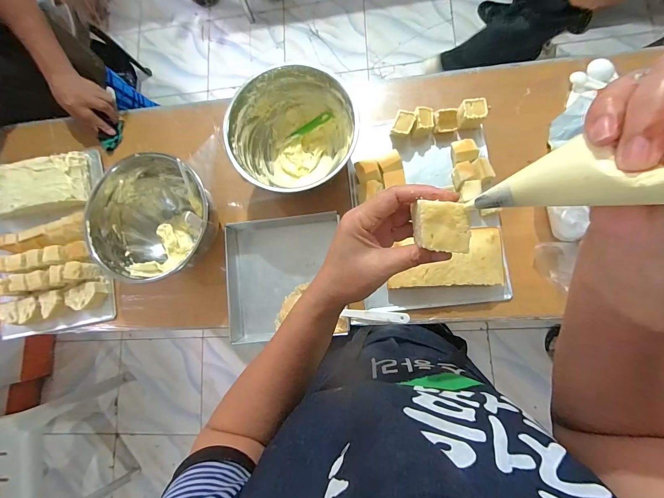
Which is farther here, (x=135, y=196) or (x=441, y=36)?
(x=441, y=36)

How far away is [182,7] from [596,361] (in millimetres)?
1957

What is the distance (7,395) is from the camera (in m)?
1.19

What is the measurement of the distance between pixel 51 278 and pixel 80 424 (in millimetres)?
1078

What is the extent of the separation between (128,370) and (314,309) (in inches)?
55.90

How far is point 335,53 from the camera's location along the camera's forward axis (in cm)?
137.1

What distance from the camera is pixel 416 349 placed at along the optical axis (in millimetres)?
412

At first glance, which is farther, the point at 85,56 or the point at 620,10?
the point at 620,10

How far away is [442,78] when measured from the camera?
56.3 centimetres

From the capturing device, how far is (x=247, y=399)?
0.969 ft

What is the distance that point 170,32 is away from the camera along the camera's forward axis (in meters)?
1.45

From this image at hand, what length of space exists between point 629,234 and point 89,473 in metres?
1.79

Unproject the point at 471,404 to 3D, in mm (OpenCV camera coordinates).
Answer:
(105, 117, 229)

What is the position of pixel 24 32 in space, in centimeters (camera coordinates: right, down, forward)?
(-54.7, -38.5, 54.2)

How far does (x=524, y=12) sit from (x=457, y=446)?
46.01 inches

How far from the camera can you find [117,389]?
1.28m

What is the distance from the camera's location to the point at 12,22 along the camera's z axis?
53.1 cm

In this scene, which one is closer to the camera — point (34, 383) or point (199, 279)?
point (199, 279)

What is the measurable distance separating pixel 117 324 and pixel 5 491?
0.88 m

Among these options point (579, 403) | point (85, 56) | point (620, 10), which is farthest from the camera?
point (620, 10)

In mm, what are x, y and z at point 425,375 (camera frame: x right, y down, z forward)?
(94, 127, 306)

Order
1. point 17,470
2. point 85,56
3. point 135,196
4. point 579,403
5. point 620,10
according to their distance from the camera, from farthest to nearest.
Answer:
point 620,10
point 17,470
point 85,56
point 135,196
point 579,403

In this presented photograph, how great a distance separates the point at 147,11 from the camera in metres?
1.47
